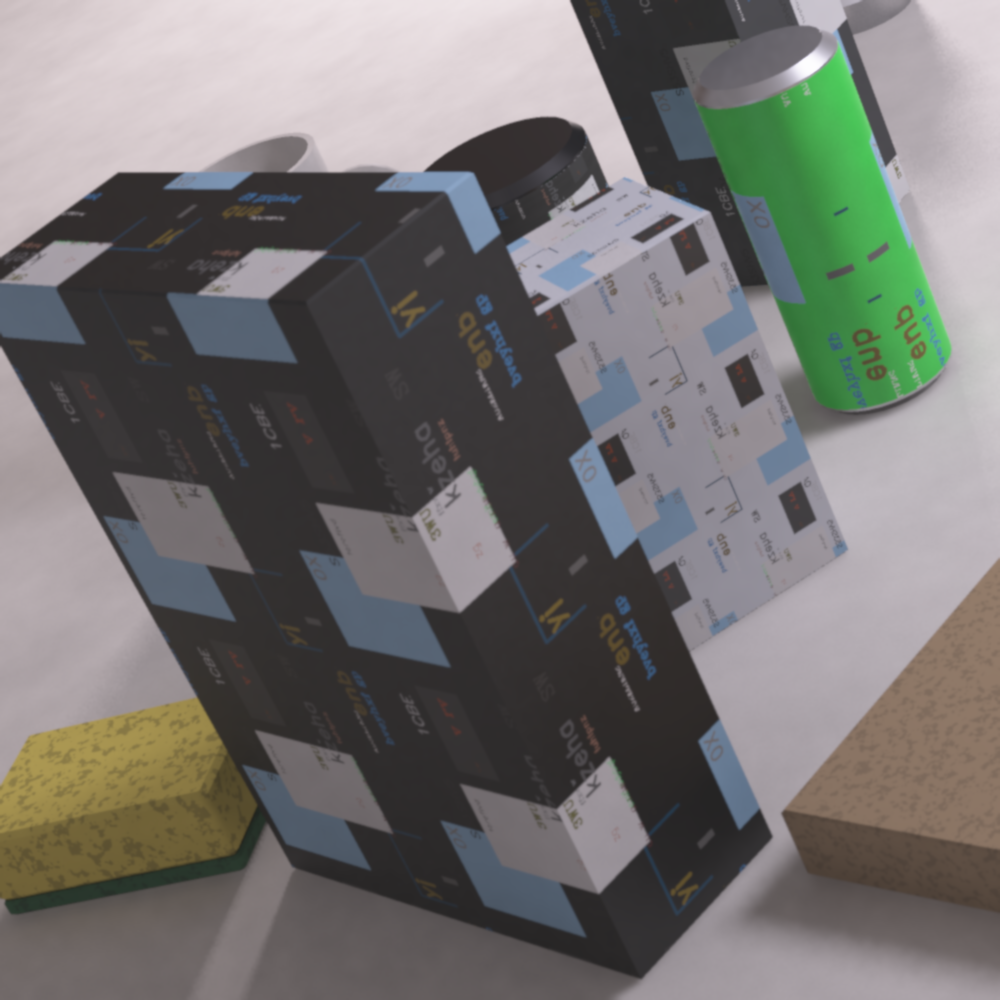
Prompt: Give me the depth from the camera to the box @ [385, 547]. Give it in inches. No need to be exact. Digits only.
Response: 27

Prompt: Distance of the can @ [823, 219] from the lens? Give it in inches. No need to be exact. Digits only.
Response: 37

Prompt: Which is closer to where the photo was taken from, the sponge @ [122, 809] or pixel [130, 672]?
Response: sponge @ [122, 809]

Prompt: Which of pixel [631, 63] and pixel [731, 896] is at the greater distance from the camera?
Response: pixel [631, 63]

